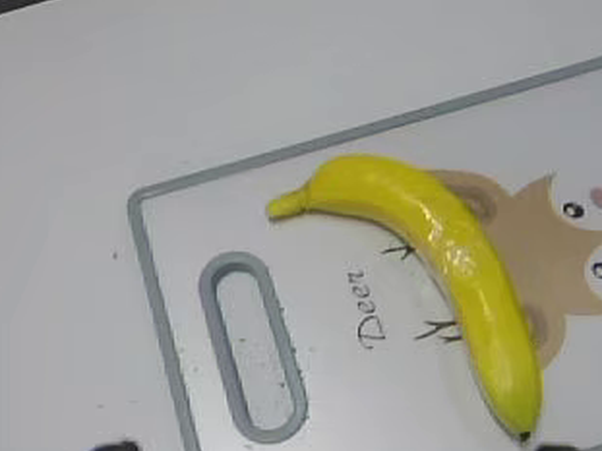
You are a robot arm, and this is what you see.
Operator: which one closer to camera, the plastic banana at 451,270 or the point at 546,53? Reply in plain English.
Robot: Of the two, the plastic banana at 451,270 and the point at 546,53, the one nearest the camera is the plastic banana at 451,270.
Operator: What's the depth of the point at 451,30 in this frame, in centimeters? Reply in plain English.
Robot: From where the picture was taken, the point at 451,30 is about 60.6 centimeters away.
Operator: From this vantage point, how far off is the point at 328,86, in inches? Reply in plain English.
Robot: From the viewpoint of this photo, the point at 328,86 is 23.3 inches away.
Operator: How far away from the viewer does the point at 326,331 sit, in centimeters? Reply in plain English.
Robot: The range from the camera to the point at 326,331 is 51.1 centimeters.
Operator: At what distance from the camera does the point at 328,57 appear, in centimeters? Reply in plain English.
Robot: The camera is separated from the point at 328,57 by 60.2 centimeters.
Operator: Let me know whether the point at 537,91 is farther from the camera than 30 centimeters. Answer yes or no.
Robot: yes
